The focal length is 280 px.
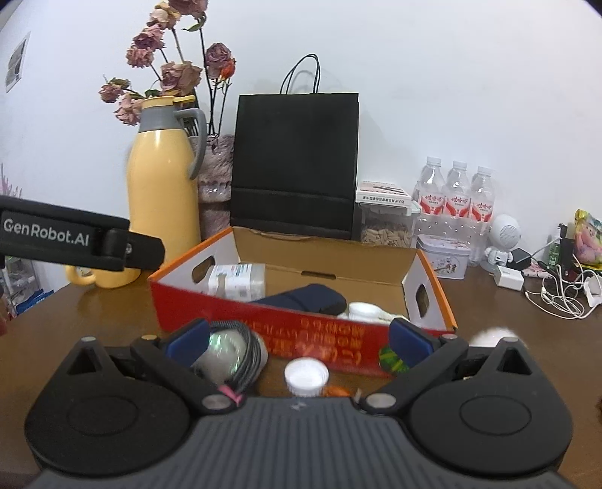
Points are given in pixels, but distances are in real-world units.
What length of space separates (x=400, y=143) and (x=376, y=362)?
48.9 centimetres

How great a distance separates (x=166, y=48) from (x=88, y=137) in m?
0.46

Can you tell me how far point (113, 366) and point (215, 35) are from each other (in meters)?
0.80

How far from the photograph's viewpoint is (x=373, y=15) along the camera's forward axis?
0.46 m

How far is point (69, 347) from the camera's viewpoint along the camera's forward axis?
24.9cm

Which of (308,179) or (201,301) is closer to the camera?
(201,301)

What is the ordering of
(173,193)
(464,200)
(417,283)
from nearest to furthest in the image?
(417,283), (173,193), (464,200)

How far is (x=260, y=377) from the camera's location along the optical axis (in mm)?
259

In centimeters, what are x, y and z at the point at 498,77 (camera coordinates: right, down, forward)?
(46.7, -41.0, 43.8)

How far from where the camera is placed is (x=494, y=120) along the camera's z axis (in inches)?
18.93

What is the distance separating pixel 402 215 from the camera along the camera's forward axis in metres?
0.49

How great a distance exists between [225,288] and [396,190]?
0.35 metres

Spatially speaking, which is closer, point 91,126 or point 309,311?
point 309,311

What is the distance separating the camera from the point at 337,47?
1.691 ft

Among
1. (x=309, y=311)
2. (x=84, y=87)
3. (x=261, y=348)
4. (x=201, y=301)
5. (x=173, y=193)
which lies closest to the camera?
(x=261, y=348)

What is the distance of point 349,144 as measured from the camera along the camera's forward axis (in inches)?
18.88

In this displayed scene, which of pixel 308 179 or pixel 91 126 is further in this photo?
pixel 91 126

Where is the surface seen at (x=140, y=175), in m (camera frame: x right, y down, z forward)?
(-0.274, -0.132, 0.417)

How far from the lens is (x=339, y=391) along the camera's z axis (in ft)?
0.77

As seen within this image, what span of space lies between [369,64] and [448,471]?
26.67 inches

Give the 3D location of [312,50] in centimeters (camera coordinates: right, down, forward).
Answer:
(2.9, -46.6, 53.1)

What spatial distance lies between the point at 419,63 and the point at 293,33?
30.2 cm

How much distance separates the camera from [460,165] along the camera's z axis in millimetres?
514
